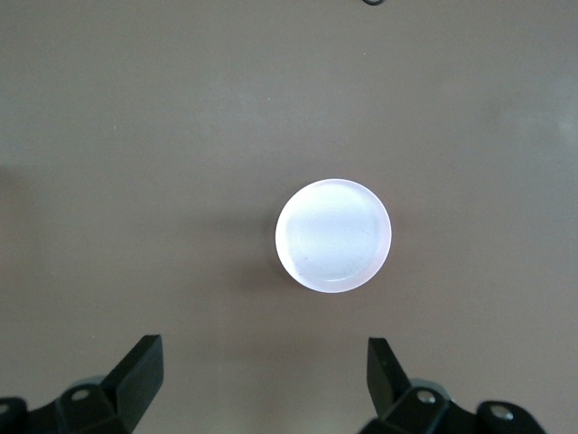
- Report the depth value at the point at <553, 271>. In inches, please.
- roughly 23.1 inches
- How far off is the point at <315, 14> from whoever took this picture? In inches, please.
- roughly 20.4 inches
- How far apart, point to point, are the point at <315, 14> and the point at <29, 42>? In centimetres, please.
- roughly 42.6 centimetres
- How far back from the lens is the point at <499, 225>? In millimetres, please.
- roughly 573 millimetres
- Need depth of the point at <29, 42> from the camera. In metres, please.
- roughly 0.513 metres
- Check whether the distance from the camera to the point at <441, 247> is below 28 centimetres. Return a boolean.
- false
